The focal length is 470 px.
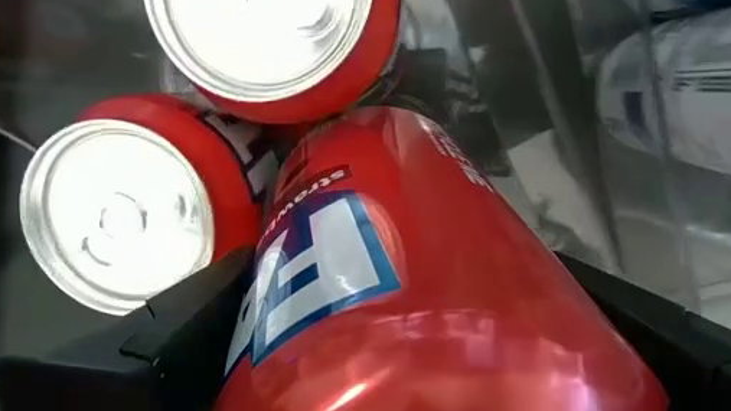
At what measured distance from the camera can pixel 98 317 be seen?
0.277m

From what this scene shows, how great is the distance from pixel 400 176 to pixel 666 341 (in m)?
0.050

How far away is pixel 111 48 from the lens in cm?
23.9

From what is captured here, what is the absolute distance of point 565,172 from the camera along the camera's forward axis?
23.6 cm

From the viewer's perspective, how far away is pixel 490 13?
8.68 inches

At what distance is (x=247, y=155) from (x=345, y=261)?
0.221 feet

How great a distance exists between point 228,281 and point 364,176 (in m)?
0.032

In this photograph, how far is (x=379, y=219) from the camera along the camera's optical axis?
0.253 feet

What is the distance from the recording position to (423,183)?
0.087 meters

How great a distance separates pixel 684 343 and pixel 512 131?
17.9 cm

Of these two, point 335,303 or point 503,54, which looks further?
point 503,54

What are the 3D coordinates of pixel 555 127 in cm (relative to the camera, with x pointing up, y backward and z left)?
(3.9, -23.1, -9.4)

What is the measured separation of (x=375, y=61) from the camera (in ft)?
0.367

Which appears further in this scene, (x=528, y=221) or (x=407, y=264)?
(x=528, y=221)

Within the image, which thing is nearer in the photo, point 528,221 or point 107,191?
point 107,191

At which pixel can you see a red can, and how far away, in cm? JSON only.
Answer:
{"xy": [427, 317], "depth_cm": 5.8}

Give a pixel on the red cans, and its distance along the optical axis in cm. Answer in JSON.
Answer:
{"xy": [271, 15], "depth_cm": 10.1}

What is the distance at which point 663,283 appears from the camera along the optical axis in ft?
0.806

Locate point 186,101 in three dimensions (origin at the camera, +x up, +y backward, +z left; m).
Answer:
(0.028, -0.126, 0.049)
